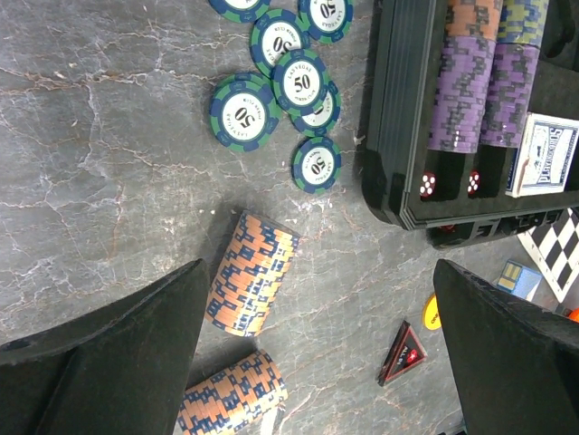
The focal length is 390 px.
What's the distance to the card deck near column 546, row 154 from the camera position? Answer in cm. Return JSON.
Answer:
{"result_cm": 30.9}
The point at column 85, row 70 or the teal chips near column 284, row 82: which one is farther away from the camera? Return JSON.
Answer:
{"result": "teal chips near column 284, row 82"}
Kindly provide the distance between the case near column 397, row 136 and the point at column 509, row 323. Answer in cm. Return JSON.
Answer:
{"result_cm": 18.1}
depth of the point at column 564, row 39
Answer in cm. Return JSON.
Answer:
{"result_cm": 31.8}
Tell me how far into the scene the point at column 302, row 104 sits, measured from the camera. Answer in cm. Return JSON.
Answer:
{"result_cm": 24.7}
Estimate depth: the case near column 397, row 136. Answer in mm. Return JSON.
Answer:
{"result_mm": 246}
